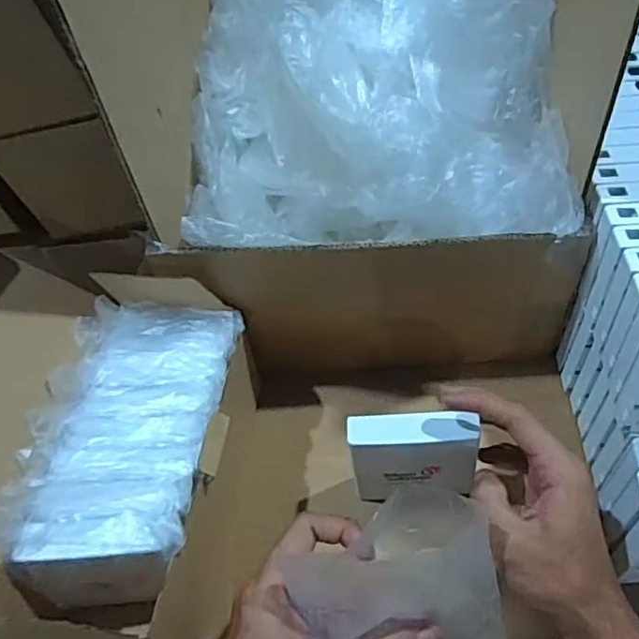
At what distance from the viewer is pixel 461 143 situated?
43.9 cm

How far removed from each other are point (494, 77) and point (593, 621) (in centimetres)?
38.9

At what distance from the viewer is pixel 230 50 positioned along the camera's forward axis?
47.9cm

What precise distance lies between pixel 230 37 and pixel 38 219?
20.2cm

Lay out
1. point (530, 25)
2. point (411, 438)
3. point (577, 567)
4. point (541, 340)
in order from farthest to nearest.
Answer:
1. point (541, 340)
2. point (530, 25)
3. point (411, 438)
4. point (577, 567)

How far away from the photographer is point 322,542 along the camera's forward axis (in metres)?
0.356

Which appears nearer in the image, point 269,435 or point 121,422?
point 121,422

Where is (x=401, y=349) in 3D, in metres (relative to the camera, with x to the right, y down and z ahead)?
(0.071, 0.025, 0.498)

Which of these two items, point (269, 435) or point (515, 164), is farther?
point (269, 435)

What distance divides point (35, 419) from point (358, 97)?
0.303m

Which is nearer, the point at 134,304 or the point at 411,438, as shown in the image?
the point at 411,438

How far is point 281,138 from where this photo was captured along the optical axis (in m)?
0.462

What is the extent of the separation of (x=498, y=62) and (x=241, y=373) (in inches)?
12.54

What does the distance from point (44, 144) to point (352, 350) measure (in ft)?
0.915

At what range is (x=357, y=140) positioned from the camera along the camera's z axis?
43.7cm

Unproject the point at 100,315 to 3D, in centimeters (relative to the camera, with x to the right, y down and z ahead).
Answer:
(-14.6, -0.4, 44.2)

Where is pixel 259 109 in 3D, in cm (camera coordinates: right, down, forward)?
(-4.3, -16.2, 46.9)

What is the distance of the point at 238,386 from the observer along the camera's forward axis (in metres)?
0.481

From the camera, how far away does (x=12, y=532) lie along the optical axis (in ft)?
1.186

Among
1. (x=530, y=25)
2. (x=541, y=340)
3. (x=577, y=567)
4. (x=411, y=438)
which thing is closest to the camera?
(x=577, y=567)

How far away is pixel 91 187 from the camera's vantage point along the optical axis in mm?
509

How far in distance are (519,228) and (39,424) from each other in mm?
329

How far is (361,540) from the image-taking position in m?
0.354
